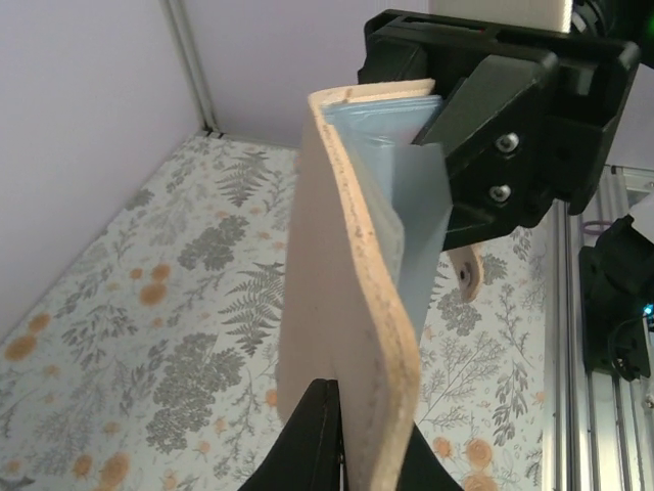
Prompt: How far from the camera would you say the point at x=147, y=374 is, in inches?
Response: 22.5

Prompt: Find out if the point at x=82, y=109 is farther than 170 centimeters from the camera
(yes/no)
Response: no

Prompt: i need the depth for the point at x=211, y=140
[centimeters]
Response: 90.8

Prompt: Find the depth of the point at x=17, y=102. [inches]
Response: 22.8

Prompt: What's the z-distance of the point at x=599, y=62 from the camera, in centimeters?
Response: 13.6

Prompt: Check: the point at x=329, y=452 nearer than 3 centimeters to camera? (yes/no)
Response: no

